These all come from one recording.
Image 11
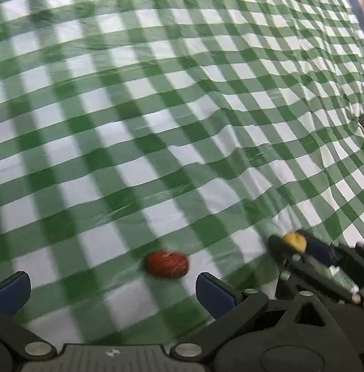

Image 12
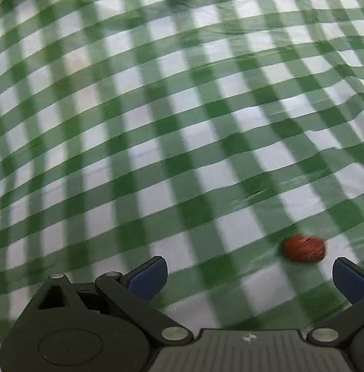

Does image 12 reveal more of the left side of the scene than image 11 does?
yes

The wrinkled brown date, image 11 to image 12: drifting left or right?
right

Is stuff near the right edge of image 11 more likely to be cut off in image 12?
yes

